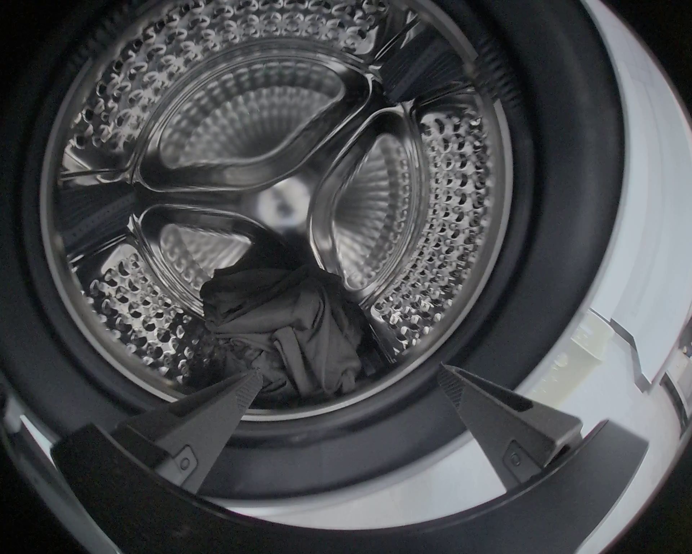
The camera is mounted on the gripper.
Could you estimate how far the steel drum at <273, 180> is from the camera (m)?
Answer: roughly 0.223 m
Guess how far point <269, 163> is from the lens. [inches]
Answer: roughly 8.3 in
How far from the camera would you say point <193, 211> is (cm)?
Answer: roughly 21.8 cm
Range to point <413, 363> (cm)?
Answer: roughly 15.7 cm
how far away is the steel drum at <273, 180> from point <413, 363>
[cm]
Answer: roughly 26.8 cm
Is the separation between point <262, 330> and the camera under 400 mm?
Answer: yes
